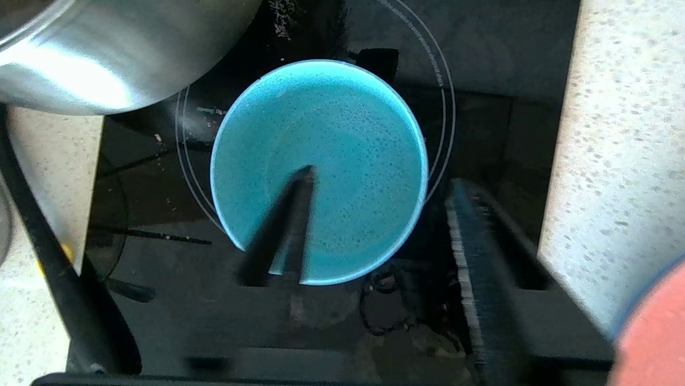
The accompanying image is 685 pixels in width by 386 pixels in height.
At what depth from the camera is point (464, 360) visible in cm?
21.8

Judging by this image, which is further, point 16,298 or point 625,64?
point 16,298

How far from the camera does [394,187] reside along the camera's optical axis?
0.714 ft

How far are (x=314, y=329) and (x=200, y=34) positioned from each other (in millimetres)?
180

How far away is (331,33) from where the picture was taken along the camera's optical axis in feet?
0.758

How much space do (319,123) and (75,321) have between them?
202mm

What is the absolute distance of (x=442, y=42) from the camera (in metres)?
0.219

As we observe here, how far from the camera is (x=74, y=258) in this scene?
0.257 meters

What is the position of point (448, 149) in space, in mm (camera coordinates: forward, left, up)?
(219, -64, 26)

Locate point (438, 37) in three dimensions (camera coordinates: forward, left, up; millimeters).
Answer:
(219, -58, 94)

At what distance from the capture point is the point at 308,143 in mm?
229

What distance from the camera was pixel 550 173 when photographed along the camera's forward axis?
8.24 inches

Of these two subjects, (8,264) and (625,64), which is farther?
(8,264)

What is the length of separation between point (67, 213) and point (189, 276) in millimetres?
105

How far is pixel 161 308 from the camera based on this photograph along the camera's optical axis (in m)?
0.245

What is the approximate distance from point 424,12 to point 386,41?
0.028 m

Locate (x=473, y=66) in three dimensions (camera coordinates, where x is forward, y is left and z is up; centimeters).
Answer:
(21.5, -7.8, 7.5)

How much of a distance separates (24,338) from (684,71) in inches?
18.14

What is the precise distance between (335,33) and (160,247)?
184 mm

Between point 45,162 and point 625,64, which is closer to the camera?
point 625,64

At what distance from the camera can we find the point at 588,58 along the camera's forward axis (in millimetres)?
205
